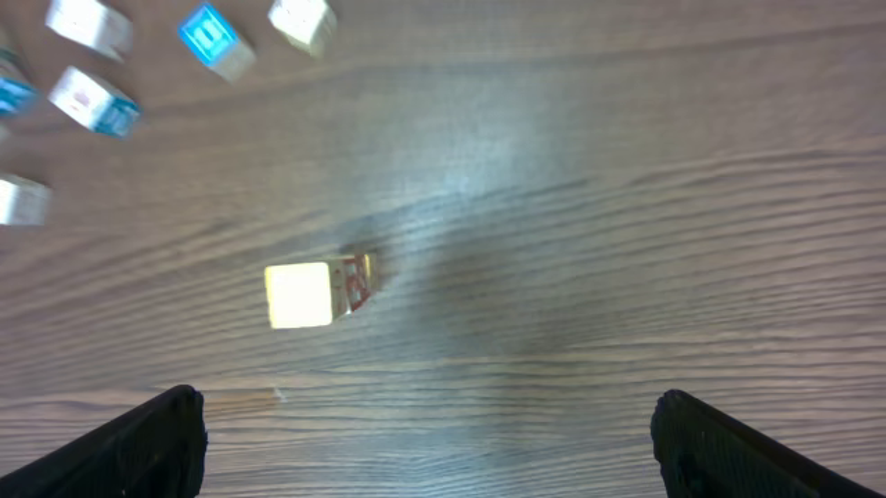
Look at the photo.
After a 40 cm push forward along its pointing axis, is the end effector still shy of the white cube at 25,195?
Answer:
No.
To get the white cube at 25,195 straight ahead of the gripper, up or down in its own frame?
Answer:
Down.
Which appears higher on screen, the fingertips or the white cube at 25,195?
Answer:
The white cube at 25,195.
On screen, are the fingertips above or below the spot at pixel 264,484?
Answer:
Above.
